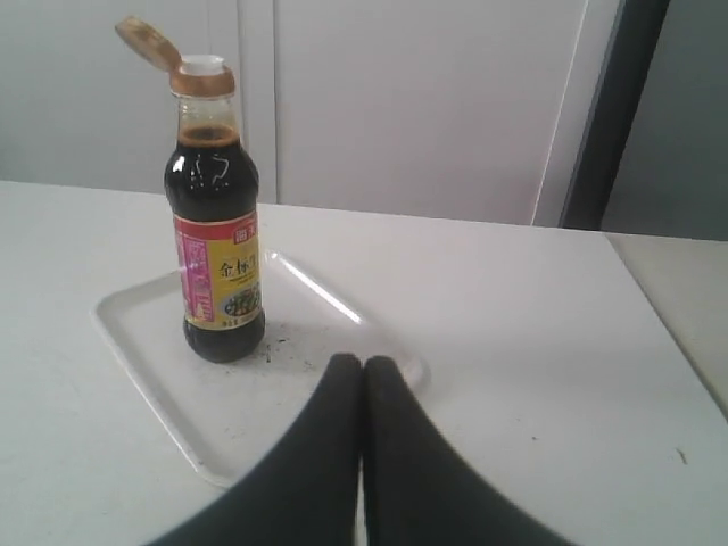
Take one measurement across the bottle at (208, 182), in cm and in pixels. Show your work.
Physical span ≈ 6.3 cm
Opposite edges: (166, 192), (256, 173)
Apparent span = sqrt((256 - 166)^2 + (192 - 173)^2) = 92 px
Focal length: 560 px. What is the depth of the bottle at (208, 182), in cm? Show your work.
Depth = focal length * physical span / apparent span = 560 * 6.3 / 92 = 38.3 cm
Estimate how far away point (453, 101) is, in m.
1.026
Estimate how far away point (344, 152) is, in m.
1.093
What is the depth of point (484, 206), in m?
1.125
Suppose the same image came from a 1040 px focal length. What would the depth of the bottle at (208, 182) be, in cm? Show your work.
Depth = focal length * physical span / apparent span = 1040 * 6.3 / 92 = 71.2 cm
